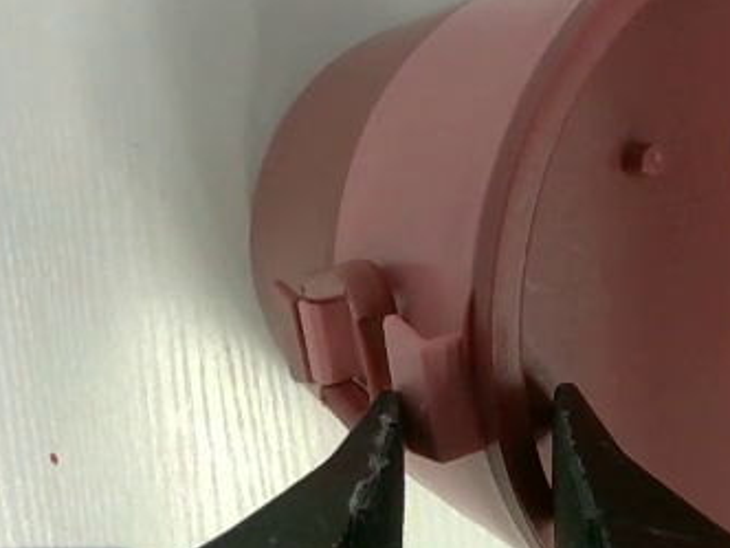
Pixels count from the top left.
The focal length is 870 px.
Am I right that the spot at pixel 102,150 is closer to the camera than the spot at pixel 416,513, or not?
Yep.
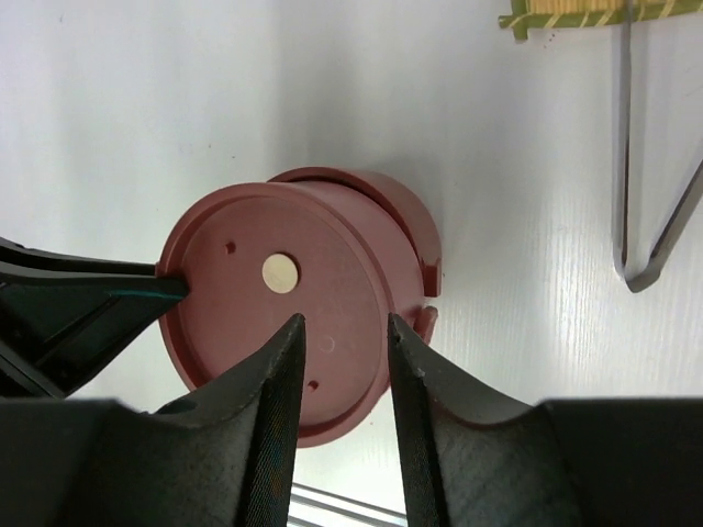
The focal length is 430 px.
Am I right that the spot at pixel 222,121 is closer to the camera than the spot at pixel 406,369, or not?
Nope.
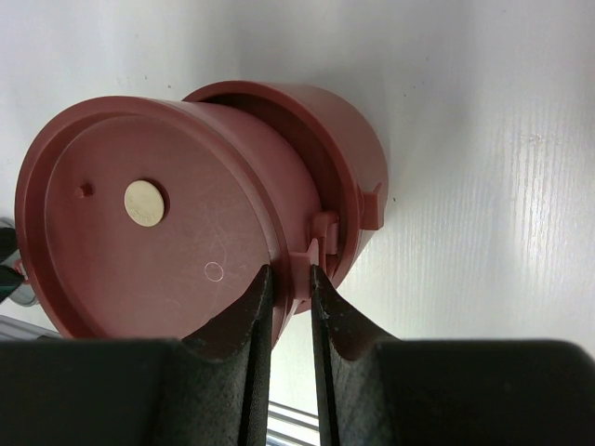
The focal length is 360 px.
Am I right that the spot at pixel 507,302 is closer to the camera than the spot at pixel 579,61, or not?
Nope.
